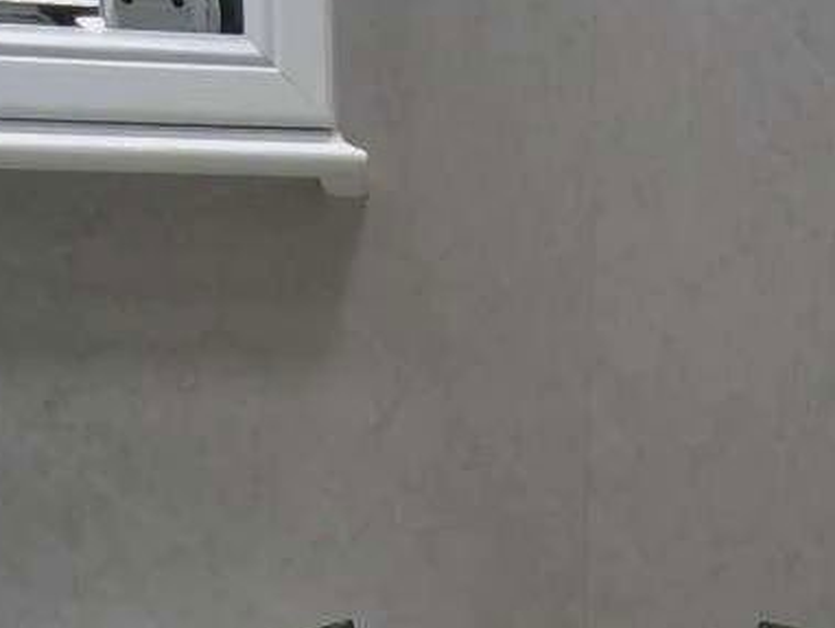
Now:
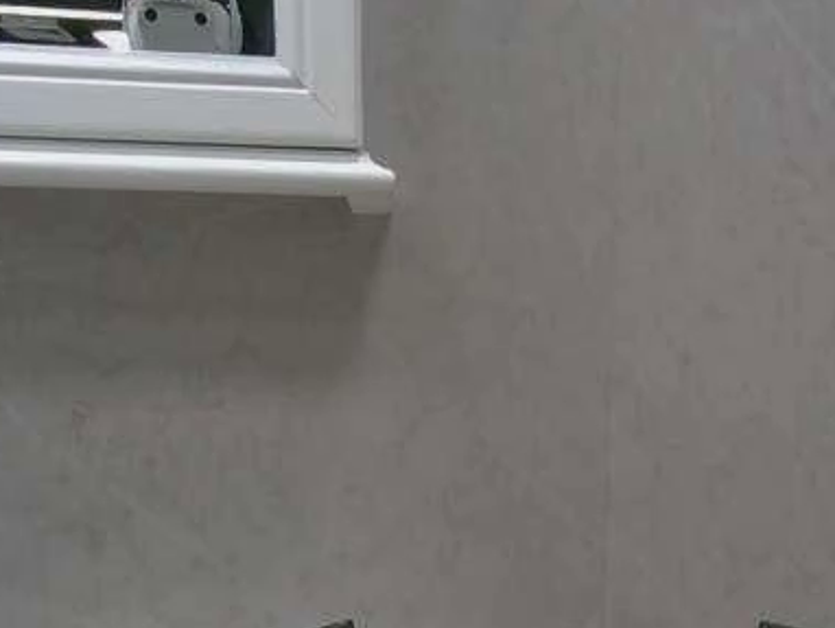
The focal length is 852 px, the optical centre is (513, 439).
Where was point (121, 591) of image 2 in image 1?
[99, 579]
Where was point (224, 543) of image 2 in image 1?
[202, 530]
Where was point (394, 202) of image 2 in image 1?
[369, 184]
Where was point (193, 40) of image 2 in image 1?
[168, 22]
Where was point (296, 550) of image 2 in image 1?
[275, 536]
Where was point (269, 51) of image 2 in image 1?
[239, 29]
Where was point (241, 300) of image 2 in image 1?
[216, 285]
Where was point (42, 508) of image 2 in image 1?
[18, 496]
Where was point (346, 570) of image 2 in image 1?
[326, 555]
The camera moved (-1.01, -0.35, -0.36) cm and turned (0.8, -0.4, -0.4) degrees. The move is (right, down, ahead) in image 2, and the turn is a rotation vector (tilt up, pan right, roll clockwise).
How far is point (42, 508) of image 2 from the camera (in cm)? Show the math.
In image 1: (18, 496)
Lens distortion: small
With the camera's turn undone = (18, 496) rotated by (-0.8, 0.4, 0.4) degrees = (25, 504)
Disparity in x = 25 - 42 = -17 px
Pixels from centre = 25 - 513 = -488 px
Depth = (focal length · move right - pixels from centre · move ahead) / disparity = (852 · (-1.01) - (-488) · (-0.36)) / (-17) = (-860.52 - 175.68) / (-17) = -1036.2 / (-17) = 61.0 cm
